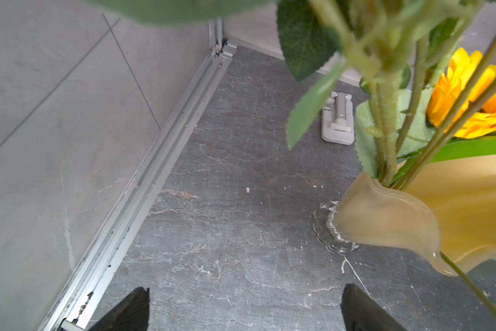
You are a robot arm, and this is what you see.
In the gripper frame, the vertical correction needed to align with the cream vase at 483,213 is 0.024 meters down.
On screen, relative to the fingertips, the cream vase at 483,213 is higher.
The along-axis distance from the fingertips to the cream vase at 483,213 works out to 0.096 meters.
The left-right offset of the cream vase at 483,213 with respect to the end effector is 0.217 meters right.
